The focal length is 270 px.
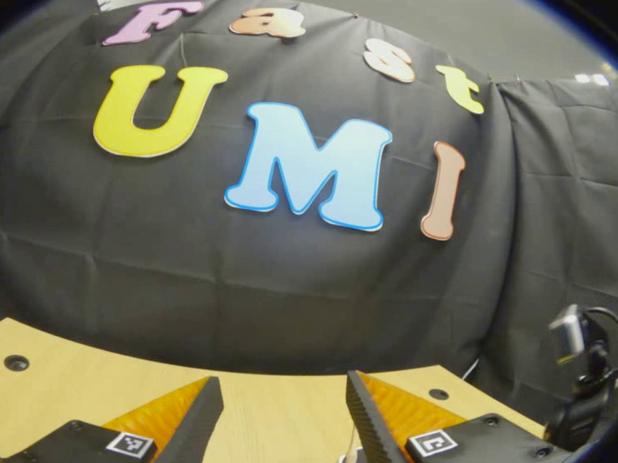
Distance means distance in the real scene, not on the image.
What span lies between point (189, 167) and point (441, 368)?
1.006m

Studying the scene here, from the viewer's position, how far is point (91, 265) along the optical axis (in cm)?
51.7

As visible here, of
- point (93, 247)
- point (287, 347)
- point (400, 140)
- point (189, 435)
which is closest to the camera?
point (189, 435)

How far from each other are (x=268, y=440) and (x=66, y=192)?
0.801 meters

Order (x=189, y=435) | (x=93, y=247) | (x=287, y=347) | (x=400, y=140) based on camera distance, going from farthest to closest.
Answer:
(x=400, y=140)
(x=287, y=347)
(x=93, y=247)
(x=189, y=435)

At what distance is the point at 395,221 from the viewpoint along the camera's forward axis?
76.7 cm

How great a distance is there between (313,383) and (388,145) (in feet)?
2.509

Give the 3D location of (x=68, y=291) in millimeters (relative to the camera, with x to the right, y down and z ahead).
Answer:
(-653, 164, 488)

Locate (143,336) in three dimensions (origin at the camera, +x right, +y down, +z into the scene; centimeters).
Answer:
(-43.7, 30.8, 55.7)

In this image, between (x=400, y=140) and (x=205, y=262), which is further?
(x=400, y=140)

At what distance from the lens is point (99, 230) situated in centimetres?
52.7

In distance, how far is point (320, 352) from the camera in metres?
0.709

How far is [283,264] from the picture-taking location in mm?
672

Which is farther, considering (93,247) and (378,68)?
(378,68)

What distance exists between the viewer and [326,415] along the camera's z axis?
0.388 m

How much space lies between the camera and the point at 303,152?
0.683 metres

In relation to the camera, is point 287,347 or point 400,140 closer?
point 287,347

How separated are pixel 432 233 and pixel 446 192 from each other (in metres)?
0.173

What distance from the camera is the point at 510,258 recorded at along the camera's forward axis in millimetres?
894

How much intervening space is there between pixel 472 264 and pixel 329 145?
72.1cm

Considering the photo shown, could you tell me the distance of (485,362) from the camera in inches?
32.66

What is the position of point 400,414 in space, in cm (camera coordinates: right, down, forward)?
(4.1, 8.5, 8.2)

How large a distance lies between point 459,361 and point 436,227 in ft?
2.299
